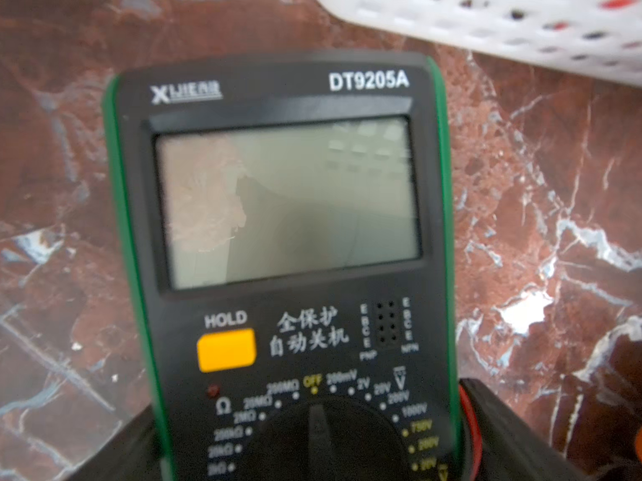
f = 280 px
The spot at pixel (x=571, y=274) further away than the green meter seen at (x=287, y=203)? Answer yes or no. yes
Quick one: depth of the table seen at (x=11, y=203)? It's about 9 centimetres away.
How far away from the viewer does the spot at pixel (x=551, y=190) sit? Looks like 11 centimetres.
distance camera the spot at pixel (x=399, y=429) That's 7 centimetres.
